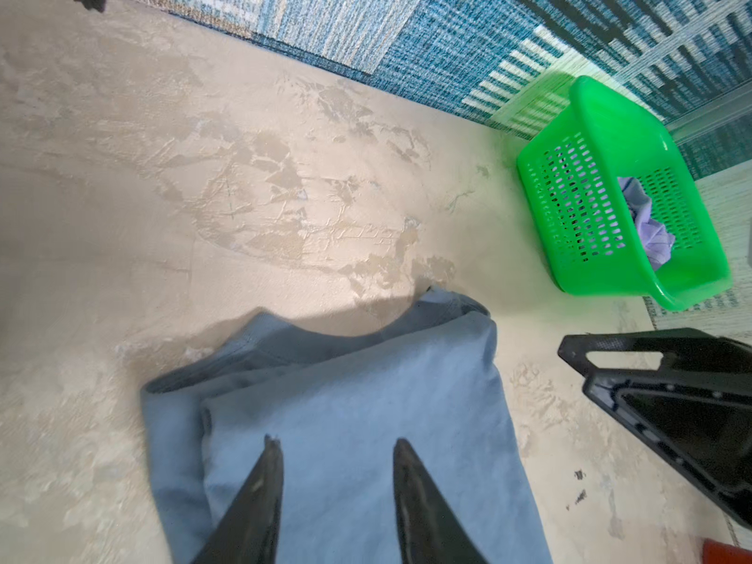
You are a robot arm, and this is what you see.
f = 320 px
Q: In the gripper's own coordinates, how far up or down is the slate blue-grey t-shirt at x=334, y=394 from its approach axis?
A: 4.5 cm down.
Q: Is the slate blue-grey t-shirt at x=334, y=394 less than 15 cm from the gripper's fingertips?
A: Yes.
